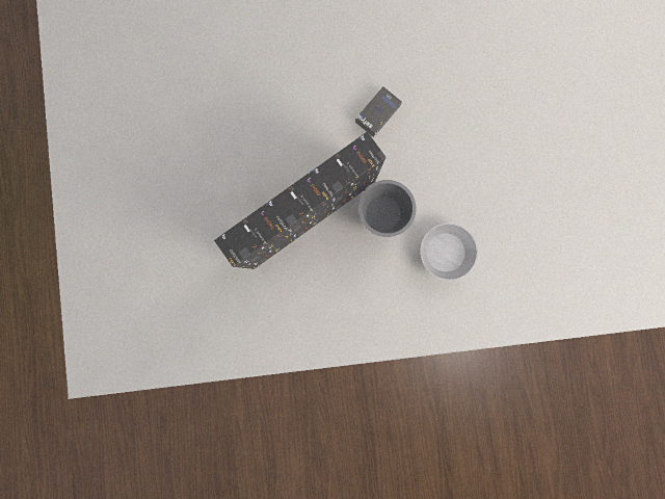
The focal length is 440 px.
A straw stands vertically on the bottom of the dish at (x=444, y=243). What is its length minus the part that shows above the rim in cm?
About 2 cm
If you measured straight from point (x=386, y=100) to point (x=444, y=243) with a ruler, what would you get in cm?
About 22 cm
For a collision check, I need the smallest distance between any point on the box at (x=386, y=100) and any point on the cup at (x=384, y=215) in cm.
About 8 cm
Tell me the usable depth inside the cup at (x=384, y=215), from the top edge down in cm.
About 5 cm
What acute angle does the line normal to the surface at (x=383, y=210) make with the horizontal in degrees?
About 90°
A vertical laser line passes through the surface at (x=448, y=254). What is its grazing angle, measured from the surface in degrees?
About 90°
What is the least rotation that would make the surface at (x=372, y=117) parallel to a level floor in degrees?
About 0°
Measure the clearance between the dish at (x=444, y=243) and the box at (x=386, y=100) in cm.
About 16 cm
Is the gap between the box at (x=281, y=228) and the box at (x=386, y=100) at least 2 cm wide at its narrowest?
Yes
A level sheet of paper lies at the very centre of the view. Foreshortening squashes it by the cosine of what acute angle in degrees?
About 4°
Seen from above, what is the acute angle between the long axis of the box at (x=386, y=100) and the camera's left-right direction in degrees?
About 50°
